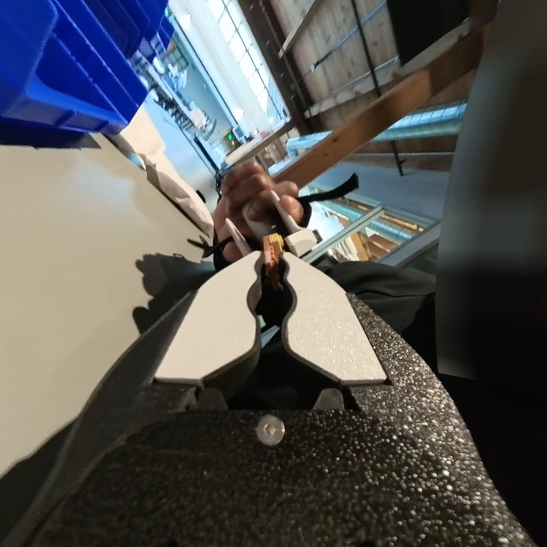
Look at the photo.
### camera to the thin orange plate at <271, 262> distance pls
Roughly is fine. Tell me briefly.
13 centimeters from the camera.

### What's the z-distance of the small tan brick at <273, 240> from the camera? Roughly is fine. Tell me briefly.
Estimated at 15 centimeters.

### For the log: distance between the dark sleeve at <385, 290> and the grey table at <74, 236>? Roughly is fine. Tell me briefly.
roughly 37 centimeters

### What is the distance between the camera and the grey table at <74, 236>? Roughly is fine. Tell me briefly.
19 centimeters or so.

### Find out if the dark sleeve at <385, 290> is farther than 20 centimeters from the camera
yes

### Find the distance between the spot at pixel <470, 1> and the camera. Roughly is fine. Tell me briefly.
Close to 152 centimeters.

